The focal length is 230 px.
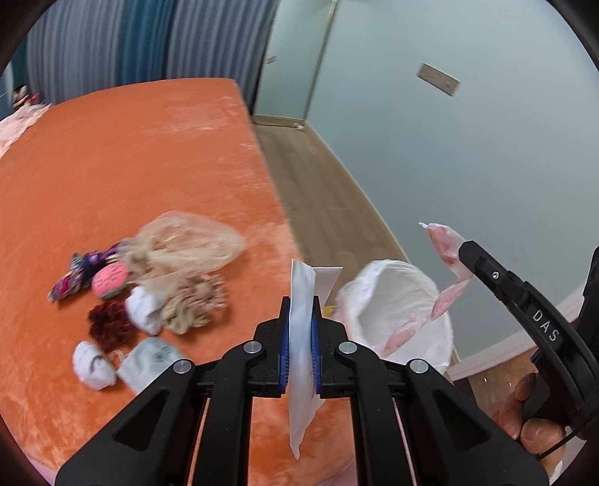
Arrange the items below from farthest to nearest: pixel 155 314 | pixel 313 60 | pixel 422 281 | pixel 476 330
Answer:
pixel 313 60 > pixel 476 330 > pixel 422 281 > pixel 155 314

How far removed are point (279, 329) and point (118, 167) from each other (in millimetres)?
619

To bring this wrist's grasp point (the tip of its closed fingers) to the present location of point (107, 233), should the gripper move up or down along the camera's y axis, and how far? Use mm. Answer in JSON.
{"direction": "up", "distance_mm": 53}

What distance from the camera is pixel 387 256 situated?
1203 millimetres

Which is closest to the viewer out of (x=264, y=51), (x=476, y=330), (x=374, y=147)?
(x=476, y=330)

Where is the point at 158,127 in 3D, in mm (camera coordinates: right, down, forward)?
(-467, -385, 586)

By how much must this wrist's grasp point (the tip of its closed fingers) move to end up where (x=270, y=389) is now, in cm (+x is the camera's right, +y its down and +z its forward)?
(-1.0, 1.3, -6.6)

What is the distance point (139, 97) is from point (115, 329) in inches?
43.64

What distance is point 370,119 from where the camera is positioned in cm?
123.7

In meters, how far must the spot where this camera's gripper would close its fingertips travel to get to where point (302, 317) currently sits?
0.024

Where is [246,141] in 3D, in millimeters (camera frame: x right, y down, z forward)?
(-161, -305, 632)

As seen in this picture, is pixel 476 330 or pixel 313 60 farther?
pixel 313 60

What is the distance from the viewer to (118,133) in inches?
20.58

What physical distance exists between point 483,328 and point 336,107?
169.6 centimetres

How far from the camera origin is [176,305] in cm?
26.0

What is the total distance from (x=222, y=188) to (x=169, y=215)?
6.02 inches

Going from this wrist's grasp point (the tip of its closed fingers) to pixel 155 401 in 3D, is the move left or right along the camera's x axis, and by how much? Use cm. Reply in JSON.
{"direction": "left", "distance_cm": 4.5}

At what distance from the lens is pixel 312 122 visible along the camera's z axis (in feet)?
6.075

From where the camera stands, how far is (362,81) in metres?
1.214

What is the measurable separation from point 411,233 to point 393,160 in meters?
0.413

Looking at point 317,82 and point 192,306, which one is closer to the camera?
point 192,306

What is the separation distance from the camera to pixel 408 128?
1.001 meters

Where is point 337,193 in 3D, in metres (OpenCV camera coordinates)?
(0.238, -0.318, 1.435)

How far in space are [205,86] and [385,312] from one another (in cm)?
127.7

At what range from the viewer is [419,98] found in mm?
881

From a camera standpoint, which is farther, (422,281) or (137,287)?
(422,281)

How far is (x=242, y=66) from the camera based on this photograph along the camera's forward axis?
1403 millimetres
